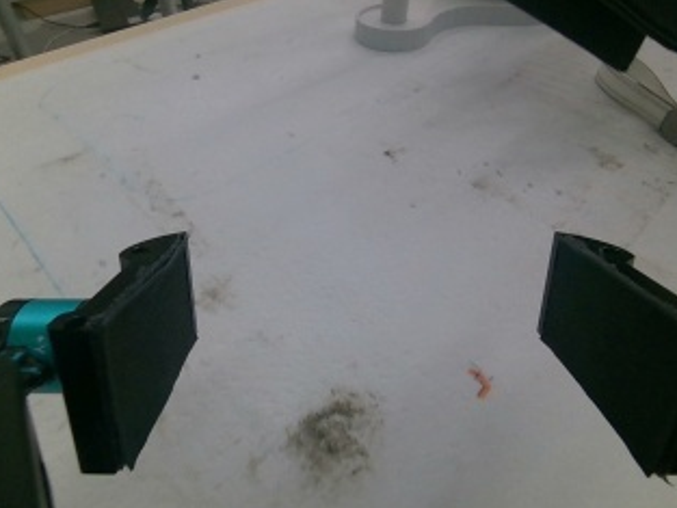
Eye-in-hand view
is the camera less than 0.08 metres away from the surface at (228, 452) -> No
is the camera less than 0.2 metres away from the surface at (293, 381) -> Yes
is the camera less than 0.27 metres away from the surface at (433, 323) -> Yes
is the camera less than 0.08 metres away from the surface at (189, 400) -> No
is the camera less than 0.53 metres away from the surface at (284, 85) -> Yes
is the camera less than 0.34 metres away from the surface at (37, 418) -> Yes
